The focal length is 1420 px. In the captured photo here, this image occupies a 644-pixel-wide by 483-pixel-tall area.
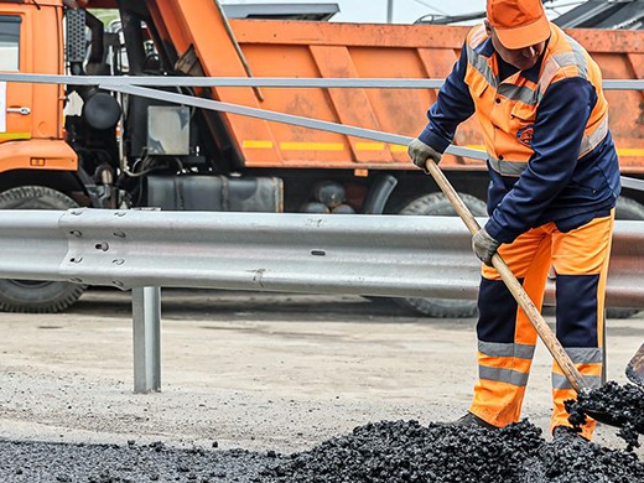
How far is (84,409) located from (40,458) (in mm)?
1376

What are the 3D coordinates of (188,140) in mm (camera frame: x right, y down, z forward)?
(-1057, -802, 11287)

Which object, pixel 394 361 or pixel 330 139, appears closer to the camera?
pixel 394 361

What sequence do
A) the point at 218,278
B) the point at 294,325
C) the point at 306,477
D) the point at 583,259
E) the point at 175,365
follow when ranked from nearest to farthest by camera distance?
1. the point at 306,477
2. the point at 583,259
3. the point at 218,278
4. the point at 175,365
5. the point at 294,325

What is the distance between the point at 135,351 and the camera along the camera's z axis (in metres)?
6.13

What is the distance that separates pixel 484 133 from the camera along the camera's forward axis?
5075 mm

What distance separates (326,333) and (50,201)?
269 centimetres

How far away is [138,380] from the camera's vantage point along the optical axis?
241 inches

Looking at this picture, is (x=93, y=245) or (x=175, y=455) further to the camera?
(x=93, y=245)

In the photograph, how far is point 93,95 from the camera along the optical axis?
11.2 meters

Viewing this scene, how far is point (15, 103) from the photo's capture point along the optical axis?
35.8 ft

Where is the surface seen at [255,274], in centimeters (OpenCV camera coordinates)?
(-28, 14, 595)

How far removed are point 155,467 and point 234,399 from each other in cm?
179

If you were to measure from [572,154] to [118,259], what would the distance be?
2.31 meters

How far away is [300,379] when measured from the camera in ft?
22.5

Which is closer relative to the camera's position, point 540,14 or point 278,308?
point 540,14

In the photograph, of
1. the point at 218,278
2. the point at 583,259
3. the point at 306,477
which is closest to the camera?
the point at 306,477

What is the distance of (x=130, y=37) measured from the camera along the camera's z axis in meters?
11.4

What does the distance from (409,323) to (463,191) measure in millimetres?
1491

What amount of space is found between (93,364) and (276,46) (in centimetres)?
442

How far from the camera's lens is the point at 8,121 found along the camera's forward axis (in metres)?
10.9

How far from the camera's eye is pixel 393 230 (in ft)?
18.6

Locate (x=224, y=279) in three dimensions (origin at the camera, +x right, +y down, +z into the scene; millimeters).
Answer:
(-412, 160, 6020)
